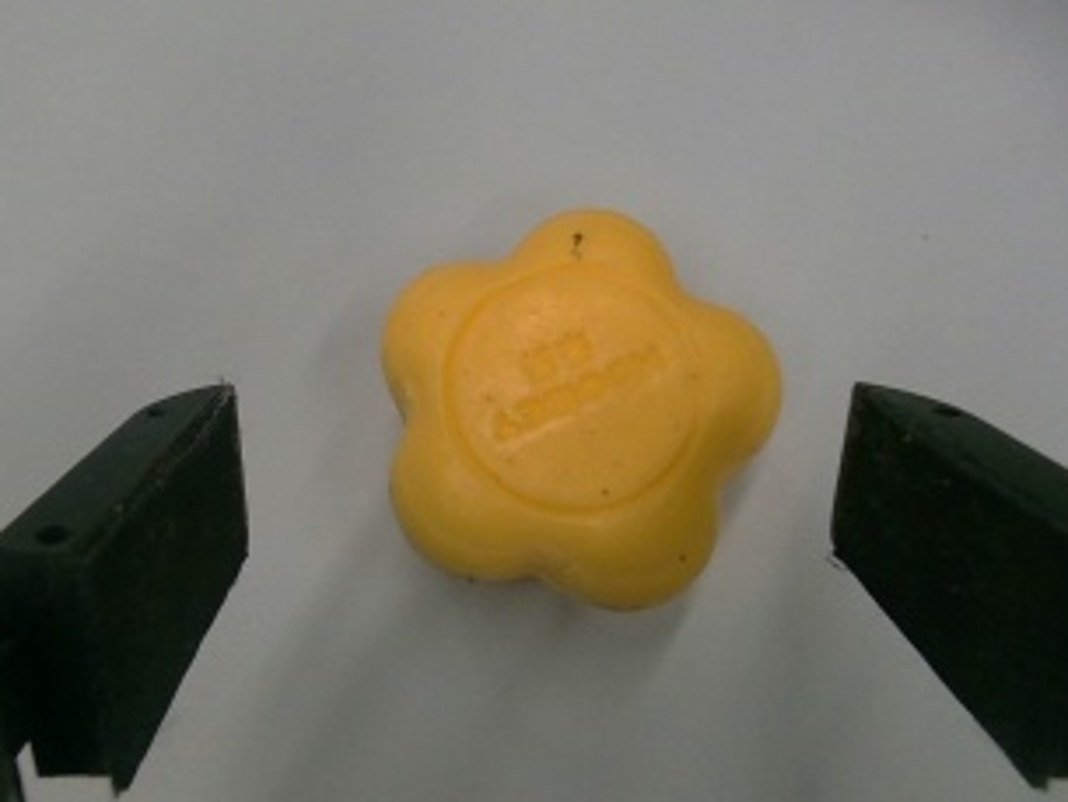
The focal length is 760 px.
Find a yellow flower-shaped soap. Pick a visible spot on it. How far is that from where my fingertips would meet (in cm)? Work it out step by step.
Where the fingertips would meet: pixel (523, 432), depth ≈ 11.4 cm
Yellow flower-shaped soap: pixel (586, 386), depth ≈ 11.4 cm
Forward = object depth − fingertip depth = 11.4 − 11.4 = 0.0 cm
Right of the fingertips ≈ 0.9 cm
Down from the fingertips ≈ -0.7 cm
Total distance = √(forward² + right² + down²) = √(0.0² + 0.9² + (-0.7)²) = 1.1 cm
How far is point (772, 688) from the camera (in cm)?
13.1
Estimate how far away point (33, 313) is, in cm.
16.4
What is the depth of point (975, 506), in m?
0.074
